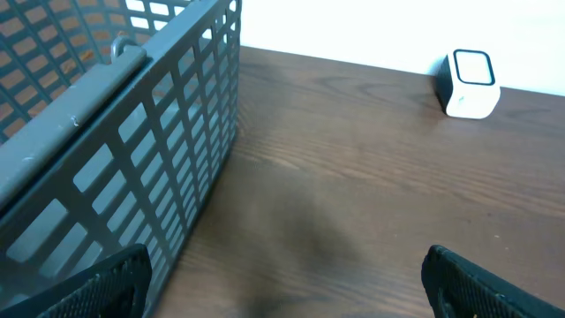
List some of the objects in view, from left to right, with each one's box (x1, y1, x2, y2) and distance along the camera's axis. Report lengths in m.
gray plastic basket: [0, 0, 241, 315]; 0.138 m
white cube device: [436, 49, 501, 119]; 0.520 m

